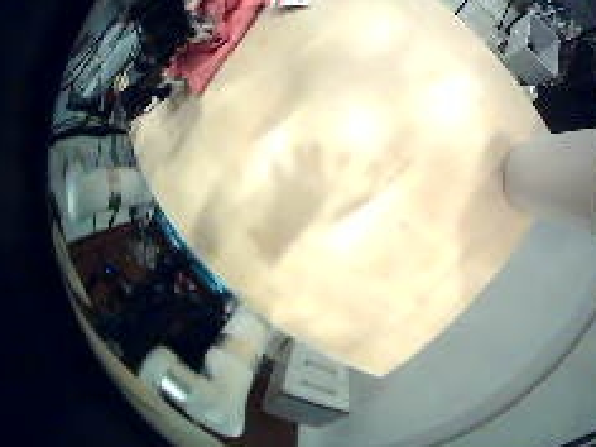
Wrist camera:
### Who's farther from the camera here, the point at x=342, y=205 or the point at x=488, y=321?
The point at x=488, y=321

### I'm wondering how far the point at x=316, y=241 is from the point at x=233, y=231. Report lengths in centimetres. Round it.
16 centimeters

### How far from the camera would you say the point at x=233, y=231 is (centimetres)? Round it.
39 centimeters

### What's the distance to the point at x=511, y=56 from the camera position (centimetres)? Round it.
27 centimeters

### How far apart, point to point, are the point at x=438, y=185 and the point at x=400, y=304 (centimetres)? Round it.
25 centimeters

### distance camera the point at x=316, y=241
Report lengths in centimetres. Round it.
35 centimeters

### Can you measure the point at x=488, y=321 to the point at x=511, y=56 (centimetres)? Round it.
140 centimeters

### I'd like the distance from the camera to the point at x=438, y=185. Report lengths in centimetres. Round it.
26 centimeters

